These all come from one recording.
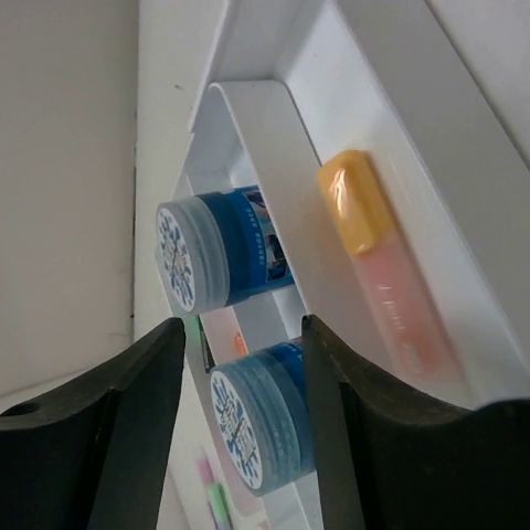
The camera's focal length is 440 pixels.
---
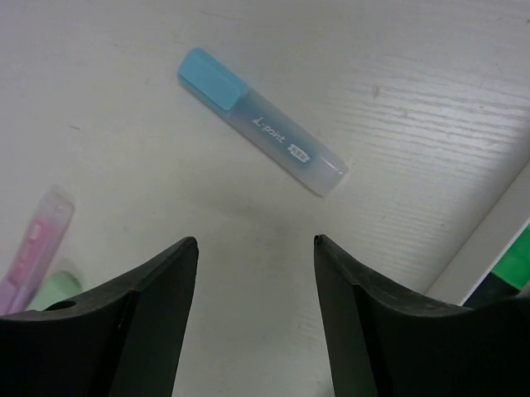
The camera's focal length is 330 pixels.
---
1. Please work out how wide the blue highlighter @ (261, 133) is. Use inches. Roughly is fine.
Looks like 1 in.
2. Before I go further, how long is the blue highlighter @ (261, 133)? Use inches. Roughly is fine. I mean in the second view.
My estimate is 5 in.
